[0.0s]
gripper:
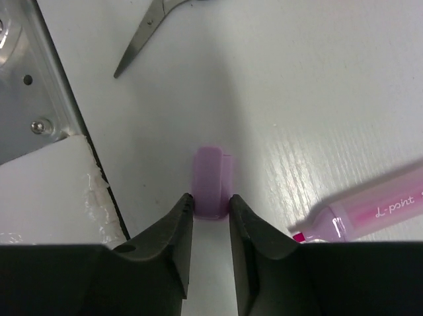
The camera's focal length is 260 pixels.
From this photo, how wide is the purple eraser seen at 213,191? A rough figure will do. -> 24 mm.
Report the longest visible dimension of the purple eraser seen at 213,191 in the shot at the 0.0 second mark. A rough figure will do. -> 40 mm.
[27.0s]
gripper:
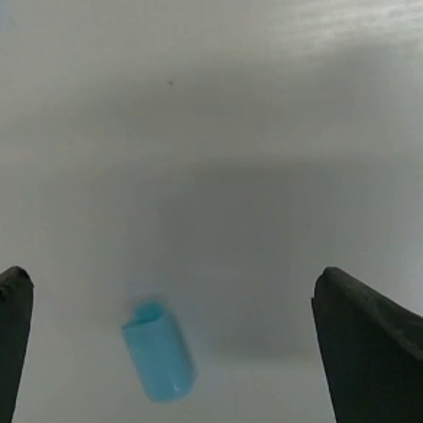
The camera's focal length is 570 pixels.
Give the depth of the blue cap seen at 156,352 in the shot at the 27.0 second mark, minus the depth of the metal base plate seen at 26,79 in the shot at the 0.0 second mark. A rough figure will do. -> 105 mm.
